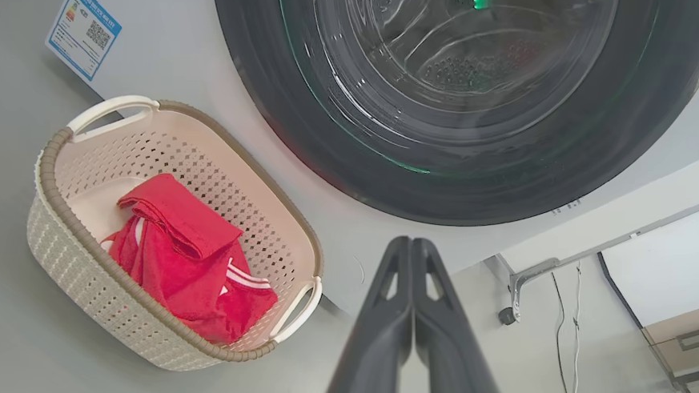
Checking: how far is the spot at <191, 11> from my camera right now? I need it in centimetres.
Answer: Around 45.5 centimetres.
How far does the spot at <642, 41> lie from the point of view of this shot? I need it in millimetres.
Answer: Around 329 millimetres.
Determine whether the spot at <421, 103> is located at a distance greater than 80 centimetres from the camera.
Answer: No.
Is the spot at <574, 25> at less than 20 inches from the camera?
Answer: Yes.
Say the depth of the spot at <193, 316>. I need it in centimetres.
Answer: Around 44.7 centimetres.
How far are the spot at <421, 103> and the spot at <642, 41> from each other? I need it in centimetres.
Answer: Around 22.5 centimetres.
